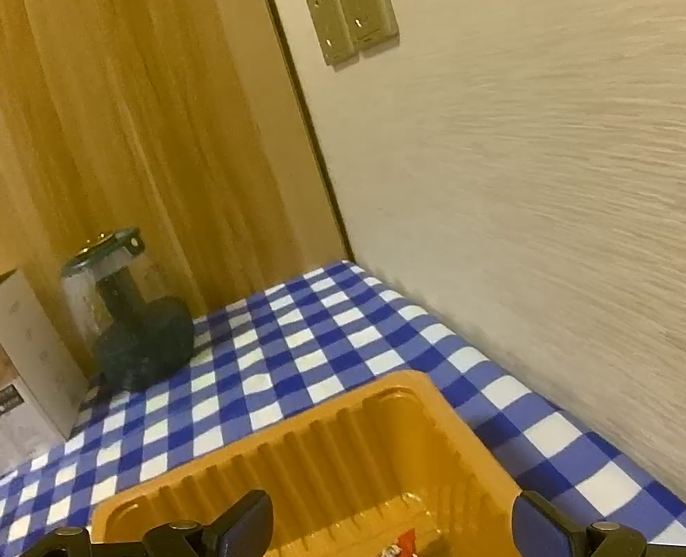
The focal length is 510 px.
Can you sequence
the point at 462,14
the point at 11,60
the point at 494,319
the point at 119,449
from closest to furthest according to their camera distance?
1. the point at 462,14
2. the point at 494,319
3. the point at 119,449
4. the point at 11,60

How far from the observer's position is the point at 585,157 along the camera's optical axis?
0.218 meters

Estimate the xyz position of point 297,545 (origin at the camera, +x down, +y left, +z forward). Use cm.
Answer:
(15.5, 2.9, 27.6)

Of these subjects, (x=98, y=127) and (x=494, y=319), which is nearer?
(x=494, y=319)

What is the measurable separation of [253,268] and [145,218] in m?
0.156

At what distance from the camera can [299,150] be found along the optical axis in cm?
65.3

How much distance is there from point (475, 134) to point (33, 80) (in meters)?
0.531

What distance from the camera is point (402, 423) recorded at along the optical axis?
280mm

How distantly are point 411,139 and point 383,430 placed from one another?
22.7cm

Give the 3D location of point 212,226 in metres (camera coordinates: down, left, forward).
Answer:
(-0.069, 0.164, 0.643)

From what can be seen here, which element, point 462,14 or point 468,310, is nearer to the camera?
point 462,14

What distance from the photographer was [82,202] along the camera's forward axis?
58.2cm

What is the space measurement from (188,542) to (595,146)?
217mm

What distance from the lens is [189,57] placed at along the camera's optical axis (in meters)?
0.580

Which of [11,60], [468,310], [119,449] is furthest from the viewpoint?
[11,60]

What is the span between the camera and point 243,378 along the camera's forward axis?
49.1cm

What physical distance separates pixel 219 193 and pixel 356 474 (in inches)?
17.54

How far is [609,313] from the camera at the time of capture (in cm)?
24.0

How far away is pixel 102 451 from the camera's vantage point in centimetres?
45.5

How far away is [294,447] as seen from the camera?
27.9cm

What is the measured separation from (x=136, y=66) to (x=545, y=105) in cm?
51.1

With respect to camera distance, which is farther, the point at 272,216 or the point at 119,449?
the point at 272,216

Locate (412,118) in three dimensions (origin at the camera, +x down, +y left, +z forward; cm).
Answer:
(-12.2, -5.0, 37.9)
